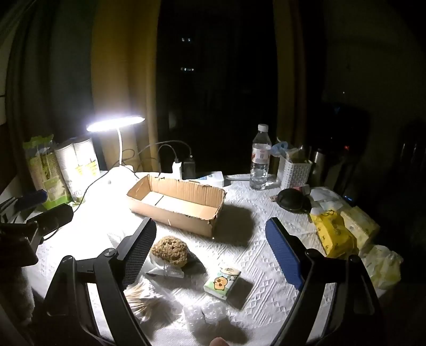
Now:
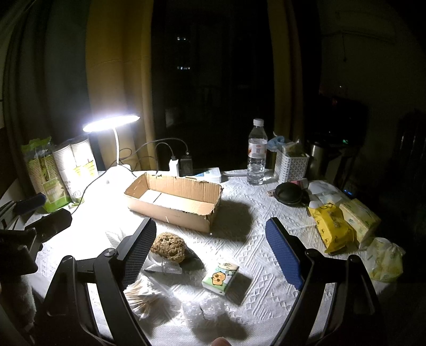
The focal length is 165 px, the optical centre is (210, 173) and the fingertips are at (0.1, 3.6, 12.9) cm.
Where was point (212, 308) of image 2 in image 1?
[214, 312]
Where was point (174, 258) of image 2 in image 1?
[176, 262]
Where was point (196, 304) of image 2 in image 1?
[198, 308]
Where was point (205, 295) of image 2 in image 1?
[206, 299]
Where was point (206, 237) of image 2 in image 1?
[208, 241]
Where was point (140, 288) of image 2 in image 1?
[142, 291]
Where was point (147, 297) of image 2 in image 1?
[149, 301]
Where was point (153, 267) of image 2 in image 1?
[155, 270]
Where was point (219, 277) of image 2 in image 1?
[221, 282]
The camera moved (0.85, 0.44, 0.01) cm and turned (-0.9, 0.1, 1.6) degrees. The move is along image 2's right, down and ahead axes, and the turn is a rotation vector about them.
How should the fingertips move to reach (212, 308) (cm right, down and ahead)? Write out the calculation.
Same point in image 1: (214, 312)
Lens distortion: too large to triangulate
Estimated depth ≈ 18.9 cm
Right of the camera ≈ 0.3 cm
Down from the camera ≈ 20.5 cm
Offset = (right, down, depth) - fingertips = (0.3, 20.5, 18.9) - (0.1, 3.6, 12.9) = (0.2, 16.9, 6.0) cm
Would the fingertips close on that exact spot? no
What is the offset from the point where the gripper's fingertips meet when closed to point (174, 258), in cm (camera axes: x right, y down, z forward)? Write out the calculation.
Same point in image 1: (176, 262)
Lens distortion: too large to triangulate
Estimated depth ≈ 26.5 cm
Right of the camera ≈ -6.5 cm
Down from the camera ≈ 15.2 cm
Offset = (right, down, depth) - fingertips = (-6.5, 15.2, 26.5) - (0.1, 3.6, 12.9) = (-6.6, 11.6, 13.6) cm
Would the fingertips close on that exact spot? no
